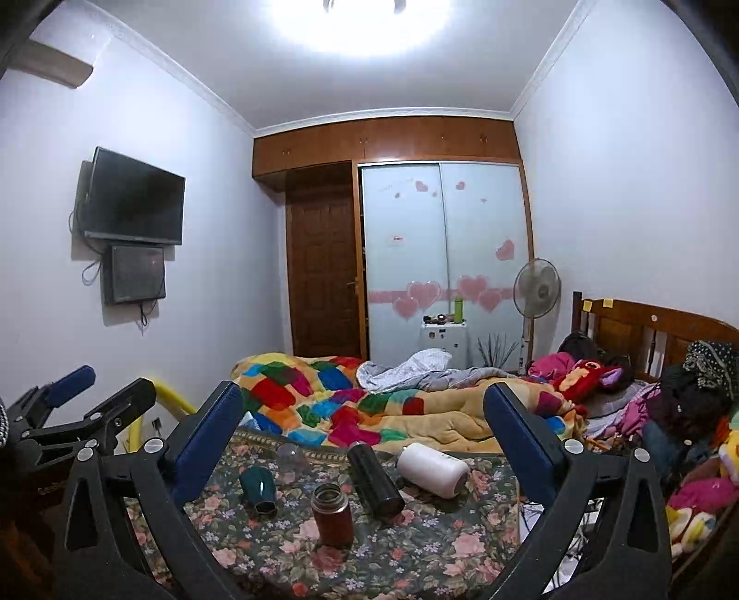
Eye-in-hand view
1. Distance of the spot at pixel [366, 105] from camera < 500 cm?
yes
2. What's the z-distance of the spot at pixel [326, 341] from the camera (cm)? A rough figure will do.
~314 cm
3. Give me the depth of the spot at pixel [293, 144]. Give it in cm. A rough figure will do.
~236 cm
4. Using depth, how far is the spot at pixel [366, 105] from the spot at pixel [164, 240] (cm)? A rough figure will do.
~199 cm
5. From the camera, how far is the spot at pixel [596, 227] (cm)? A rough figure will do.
~117 cm
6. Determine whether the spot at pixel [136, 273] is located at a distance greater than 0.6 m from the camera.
yes
